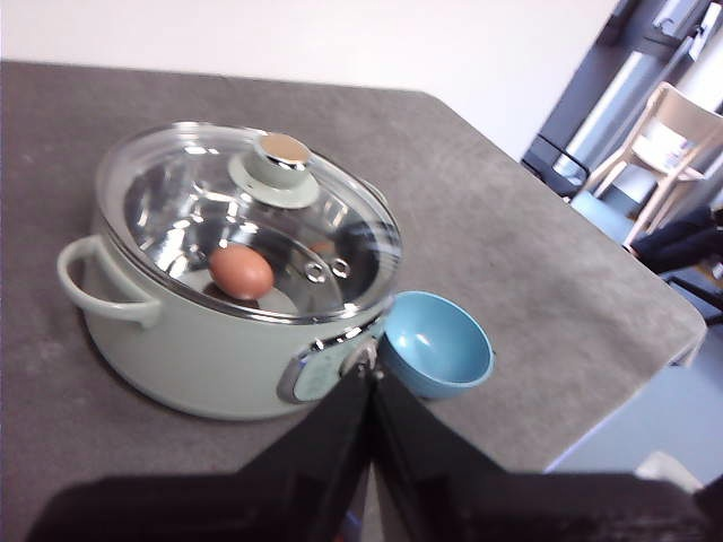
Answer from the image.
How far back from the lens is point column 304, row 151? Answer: Approx. 0.388 meters.
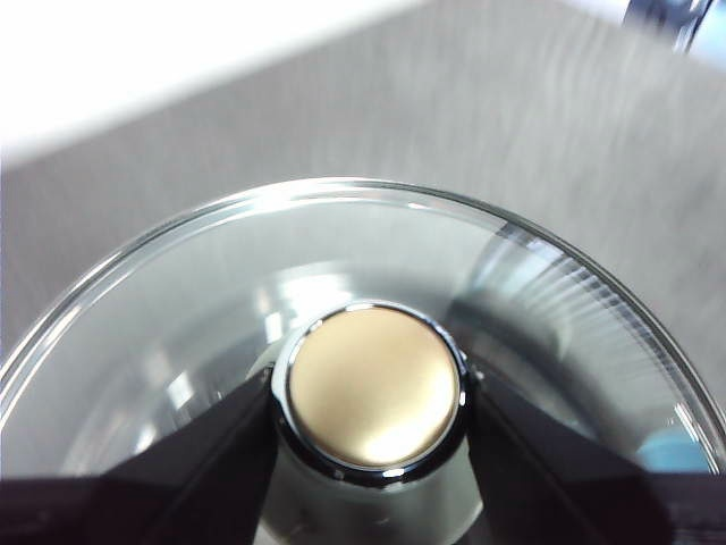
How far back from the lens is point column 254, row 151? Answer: Approx. 0.569 meters.
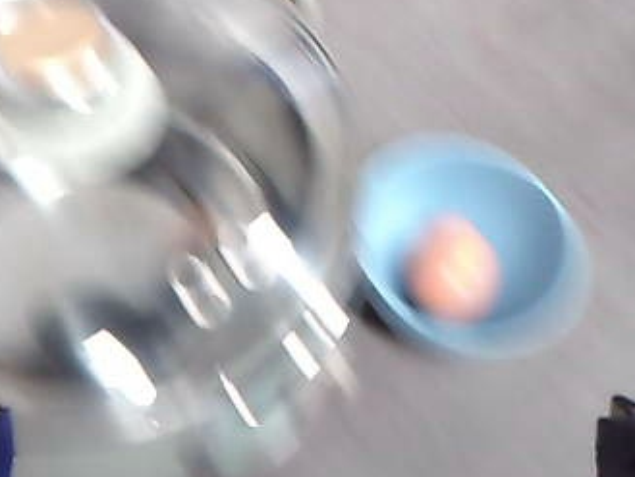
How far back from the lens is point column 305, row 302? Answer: Approx. 0.332 meters.
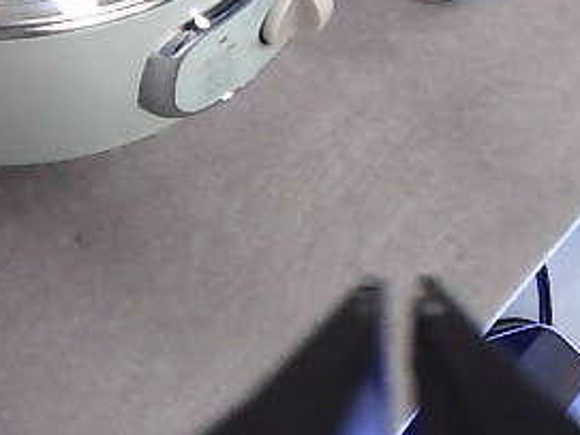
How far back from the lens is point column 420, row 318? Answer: Approx. 0.116 meters.
